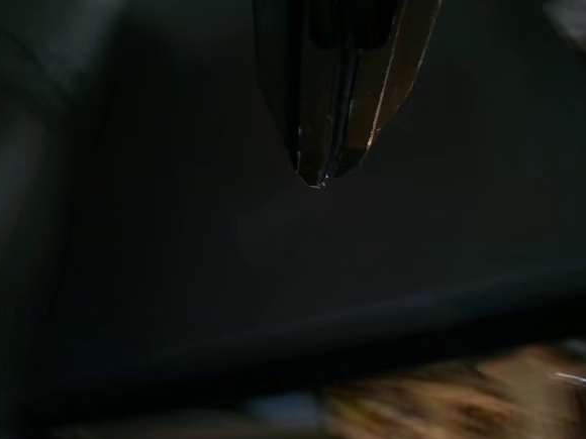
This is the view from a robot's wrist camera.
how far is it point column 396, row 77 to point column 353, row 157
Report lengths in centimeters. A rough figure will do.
Approximately 2 cm
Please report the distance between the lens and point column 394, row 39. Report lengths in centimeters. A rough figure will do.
Approximately 7 cm
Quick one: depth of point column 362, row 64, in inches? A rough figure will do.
Approximately 3 in
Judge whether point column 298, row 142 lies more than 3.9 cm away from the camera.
Yes
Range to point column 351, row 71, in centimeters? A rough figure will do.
Approximately 7 cm
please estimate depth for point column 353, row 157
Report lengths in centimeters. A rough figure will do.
Approximately 9 cm
